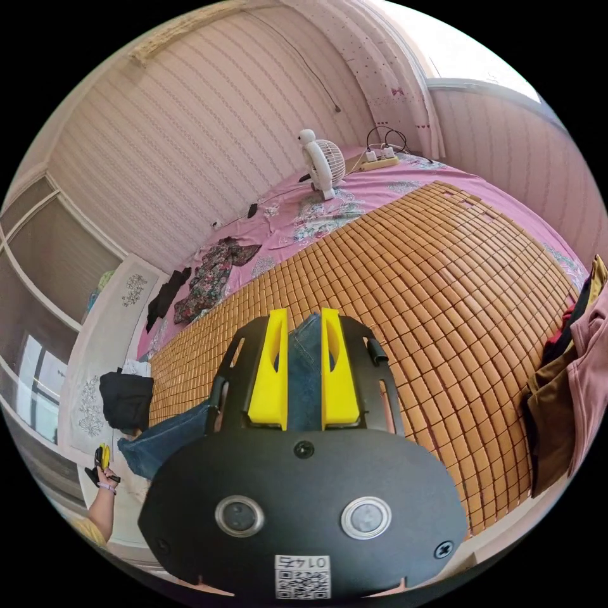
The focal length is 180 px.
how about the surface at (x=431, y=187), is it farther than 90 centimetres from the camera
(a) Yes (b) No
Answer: (b)
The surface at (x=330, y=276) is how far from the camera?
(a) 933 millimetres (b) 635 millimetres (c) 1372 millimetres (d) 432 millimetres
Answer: (d)
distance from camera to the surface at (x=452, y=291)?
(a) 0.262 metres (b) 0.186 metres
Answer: (a)
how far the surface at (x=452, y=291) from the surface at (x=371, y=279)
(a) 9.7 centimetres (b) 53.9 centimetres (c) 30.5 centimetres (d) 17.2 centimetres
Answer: (d)
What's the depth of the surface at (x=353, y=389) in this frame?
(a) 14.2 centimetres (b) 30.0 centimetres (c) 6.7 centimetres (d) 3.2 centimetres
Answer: (c)
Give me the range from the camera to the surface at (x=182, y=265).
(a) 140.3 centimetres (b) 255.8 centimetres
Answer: (a)
